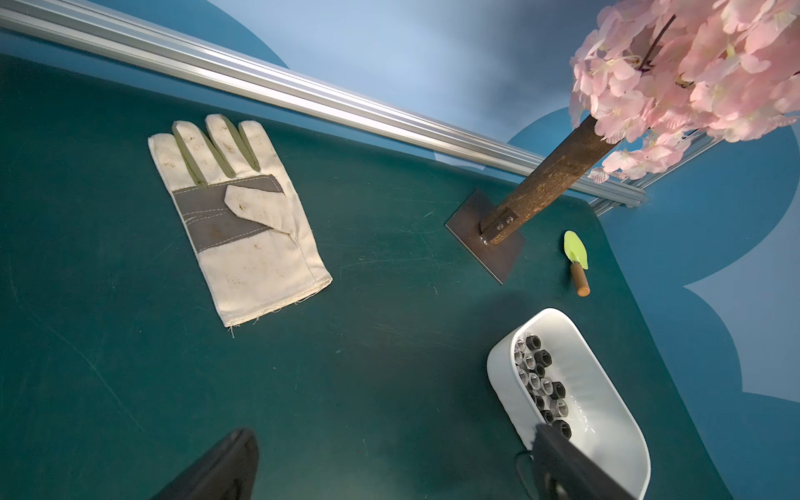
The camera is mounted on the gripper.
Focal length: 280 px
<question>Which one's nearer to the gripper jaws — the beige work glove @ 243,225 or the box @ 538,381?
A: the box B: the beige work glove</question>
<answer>B</answer>
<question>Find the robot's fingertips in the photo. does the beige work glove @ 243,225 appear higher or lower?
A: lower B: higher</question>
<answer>B</answer>
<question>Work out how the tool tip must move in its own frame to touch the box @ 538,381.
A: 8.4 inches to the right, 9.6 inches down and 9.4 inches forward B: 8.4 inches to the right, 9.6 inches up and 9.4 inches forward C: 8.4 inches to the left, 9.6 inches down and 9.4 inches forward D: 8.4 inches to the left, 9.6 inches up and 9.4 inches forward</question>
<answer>A</answer>
